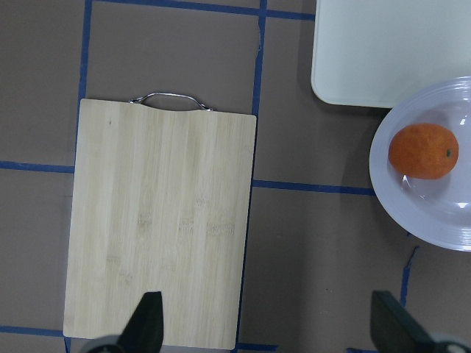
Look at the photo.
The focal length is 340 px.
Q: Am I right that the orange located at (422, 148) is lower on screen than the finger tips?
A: No.
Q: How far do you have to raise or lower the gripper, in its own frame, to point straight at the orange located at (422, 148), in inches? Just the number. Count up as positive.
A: 2.5
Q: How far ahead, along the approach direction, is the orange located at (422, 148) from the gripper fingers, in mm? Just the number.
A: 264
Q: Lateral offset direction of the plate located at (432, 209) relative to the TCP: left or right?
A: right
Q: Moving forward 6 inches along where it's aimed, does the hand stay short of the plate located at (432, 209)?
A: Yes.
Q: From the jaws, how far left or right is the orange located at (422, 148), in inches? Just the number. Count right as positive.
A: 8.3
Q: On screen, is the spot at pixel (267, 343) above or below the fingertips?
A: Below.
